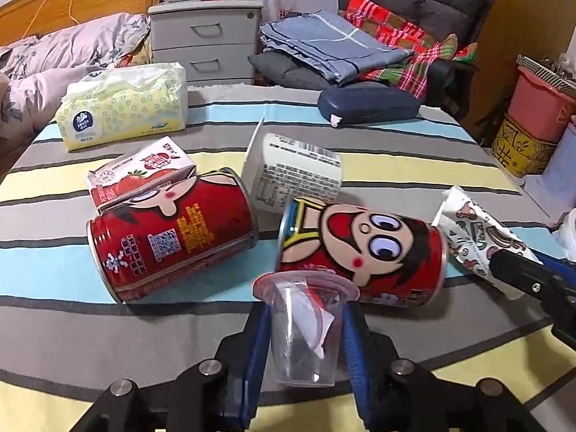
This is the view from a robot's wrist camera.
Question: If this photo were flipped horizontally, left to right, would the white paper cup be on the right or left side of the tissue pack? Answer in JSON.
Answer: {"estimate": "left"}

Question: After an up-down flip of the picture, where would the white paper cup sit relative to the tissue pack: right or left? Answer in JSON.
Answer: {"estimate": "right"}

